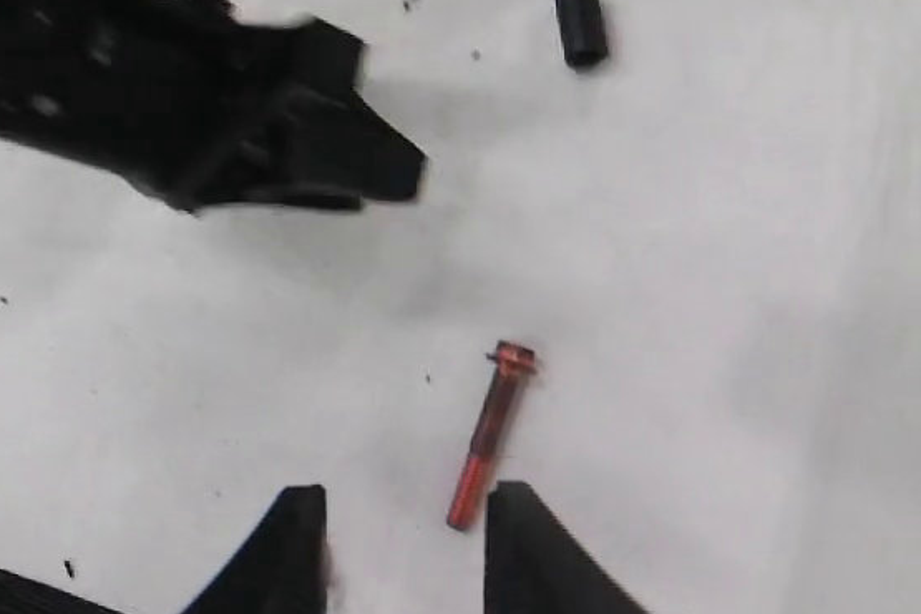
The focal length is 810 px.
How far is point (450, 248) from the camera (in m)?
0.326
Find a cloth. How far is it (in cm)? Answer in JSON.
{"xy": [722, 344], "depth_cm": 28.8}
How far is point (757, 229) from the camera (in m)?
0.292
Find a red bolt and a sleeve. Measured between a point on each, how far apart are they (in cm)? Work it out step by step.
Red bolt: pixel (490, 433), depth ≈ 30.3 cm
Sleeve: pixel (581, 20), depth ≈ 31.4 cm
Gap in the image plane ≈ 16.1 cm
Depth gap = 31.4 - 30.3 = 1.1 cm
Distance = √(gap in the image plane² + depth gap²) = √(16.1² + 1.1²) = 16.1 cm
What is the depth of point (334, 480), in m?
0.322
